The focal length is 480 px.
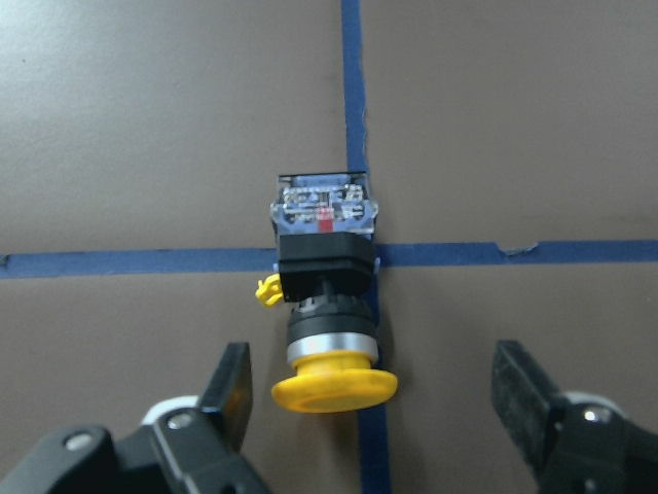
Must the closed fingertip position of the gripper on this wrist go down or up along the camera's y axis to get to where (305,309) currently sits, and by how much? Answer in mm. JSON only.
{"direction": "up", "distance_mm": 19}

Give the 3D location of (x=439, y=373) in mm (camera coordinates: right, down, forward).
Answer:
(36, 45, 169)

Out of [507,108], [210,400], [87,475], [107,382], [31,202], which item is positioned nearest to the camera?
[87,475]

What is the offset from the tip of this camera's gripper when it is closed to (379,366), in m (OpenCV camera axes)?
(0.004, 0.004, 0.011)

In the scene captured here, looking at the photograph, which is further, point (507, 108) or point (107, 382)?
point (507, 108)

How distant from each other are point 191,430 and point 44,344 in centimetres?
10.0

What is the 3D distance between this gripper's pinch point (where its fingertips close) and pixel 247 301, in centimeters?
5.2

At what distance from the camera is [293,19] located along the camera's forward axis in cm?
24.0

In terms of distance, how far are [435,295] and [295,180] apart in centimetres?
6.8

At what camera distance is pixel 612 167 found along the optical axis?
0.21 m

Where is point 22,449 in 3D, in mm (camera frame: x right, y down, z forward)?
(-103, 66, 156)

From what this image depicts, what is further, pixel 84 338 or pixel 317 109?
pixel 317 109

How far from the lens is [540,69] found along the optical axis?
9.05 inches

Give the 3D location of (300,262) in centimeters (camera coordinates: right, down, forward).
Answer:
(-1.2, 0.6, 15.3)

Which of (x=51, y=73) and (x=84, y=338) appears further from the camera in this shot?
(x=51, y=73)

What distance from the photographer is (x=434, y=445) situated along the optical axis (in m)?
0.16

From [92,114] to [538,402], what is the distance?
0.684 ft

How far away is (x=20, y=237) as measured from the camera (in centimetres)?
18.7

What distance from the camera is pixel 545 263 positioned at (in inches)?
7.39

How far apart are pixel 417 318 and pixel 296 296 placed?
0.05m

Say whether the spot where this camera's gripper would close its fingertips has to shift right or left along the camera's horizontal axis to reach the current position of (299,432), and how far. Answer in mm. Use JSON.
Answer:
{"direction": "left", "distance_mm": 24}

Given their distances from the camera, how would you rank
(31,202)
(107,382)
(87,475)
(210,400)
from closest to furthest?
(87,475)
(210,400)
(107,382)
(31,202)

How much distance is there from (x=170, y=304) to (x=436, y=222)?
0.11 m

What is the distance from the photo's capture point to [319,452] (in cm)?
15.8

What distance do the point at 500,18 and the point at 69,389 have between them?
25.3 cm

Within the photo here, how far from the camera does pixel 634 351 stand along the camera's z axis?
0.570ft

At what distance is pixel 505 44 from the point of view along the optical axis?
0.24 meters
